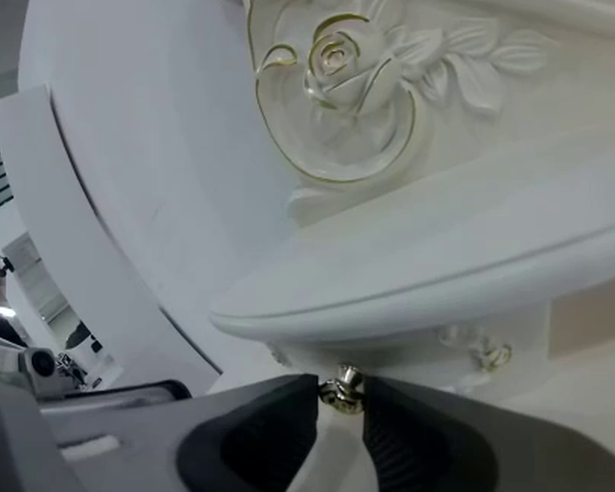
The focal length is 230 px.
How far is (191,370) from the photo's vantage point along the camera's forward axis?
0.801 m

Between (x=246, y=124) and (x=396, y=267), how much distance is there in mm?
255

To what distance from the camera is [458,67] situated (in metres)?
0.105

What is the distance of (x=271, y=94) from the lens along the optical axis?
17.4cm

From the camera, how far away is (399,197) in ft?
0.499

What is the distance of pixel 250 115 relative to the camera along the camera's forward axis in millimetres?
240

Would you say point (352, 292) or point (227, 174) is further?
point (227, 174)

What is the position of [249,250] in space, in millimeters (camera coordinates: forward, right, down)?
(352, -90, 6)

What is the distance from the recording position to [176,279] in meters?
0.569

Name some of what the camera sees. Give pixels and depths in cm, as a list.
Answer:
- drawer knob (341, 391): 9.2 cm

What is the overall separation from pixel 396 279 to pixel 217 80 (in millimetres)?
304

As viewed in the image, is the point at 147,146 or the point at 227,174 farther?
the point at 147,146

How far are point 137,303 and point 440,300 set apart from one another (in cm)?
96.6

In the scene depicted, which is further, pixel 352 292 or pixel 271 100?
pixel 271 100

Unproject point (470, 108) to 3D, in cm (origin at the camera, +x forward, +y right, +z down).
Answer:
(11.4, 10.1, -9.2)

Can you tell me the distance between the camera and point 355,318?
6.0cm

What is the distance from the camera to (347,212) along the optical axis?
187mm

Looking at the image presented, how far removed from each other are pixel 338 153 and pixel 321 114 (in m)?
0.033
